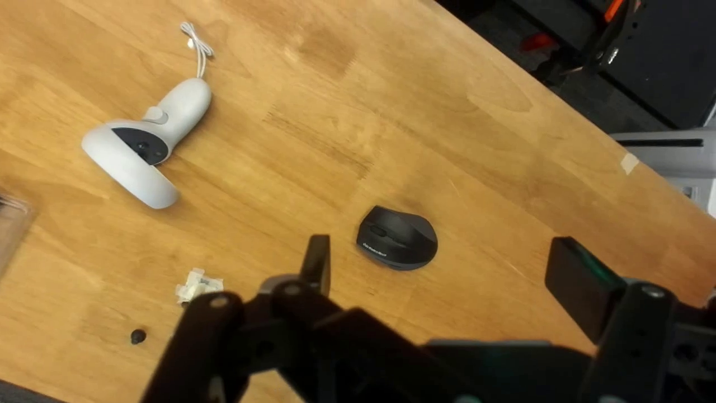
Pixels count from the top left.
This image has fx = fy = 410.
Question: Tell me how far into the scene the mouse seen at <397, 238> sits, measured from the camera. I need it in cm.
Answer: 47.9 centimeters

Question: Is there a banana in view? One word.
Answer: No

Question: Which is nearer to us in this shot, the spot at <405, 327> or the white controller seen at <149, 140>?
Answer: The white controller seen at <149, 140>

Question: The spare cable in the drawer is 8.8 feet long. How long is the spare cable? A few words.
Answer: 8.8 feet

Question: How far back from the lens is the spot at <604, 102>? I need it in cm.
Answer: 140.4 centimeters

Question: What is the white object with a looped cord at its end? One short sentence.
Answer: It is a handheld VR controller with a wrist strap.

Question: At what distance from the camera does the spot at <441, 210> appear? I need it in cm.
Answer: 51.8 centimeters

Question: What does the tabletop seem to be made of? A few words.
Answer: Light-coloured wood

